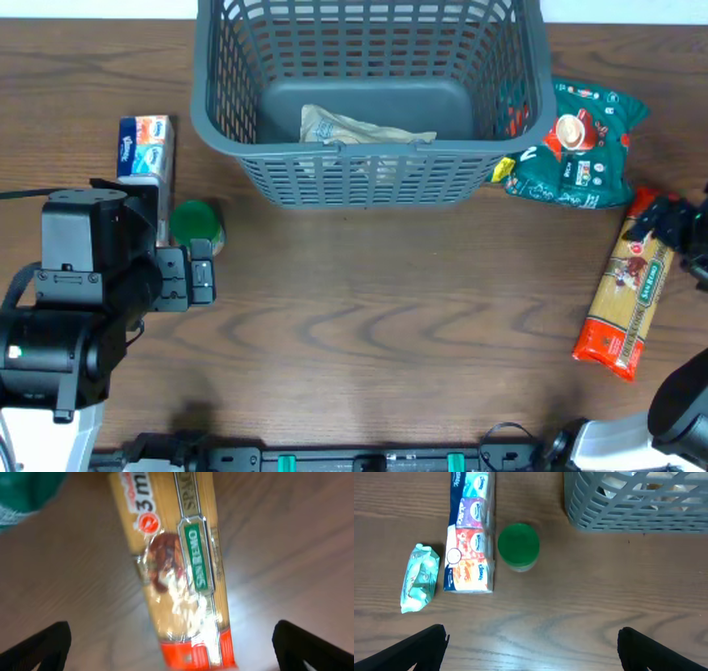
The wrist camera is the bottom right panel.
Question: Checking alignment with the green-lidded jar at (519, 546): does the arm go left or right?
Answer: I'm going with left.

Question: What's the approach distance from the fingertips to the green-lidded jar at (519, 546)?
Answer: The green-lidded jar at (519, 546): 19.6 cm.

